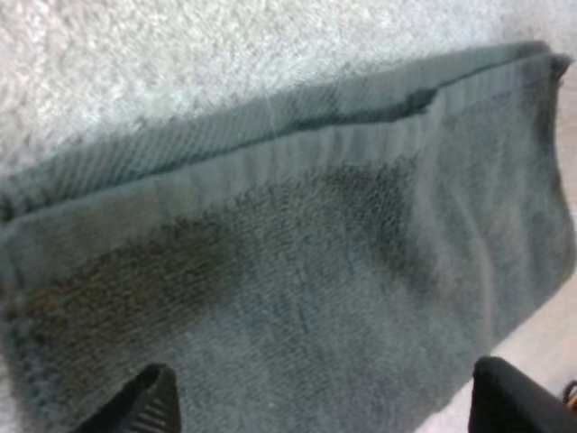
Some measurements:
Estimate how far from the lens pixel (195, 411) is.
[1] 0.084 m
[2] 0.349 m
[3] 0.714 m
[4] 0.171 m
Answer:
[4]
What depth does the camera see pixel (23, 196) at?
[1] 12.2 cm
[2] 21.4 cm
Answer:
[1]
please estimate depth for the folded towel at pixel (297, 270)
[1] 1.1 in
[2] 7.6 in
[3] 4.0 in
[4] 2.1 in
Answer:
[2]
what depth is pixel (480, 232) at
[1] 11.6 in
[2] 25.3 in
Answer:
[1]
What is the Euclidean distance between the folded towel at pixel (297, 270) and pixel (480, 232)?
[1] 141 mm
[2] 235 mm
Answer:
[1]
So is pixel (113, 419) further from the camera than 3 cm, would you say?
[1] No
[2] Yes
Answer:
[2]
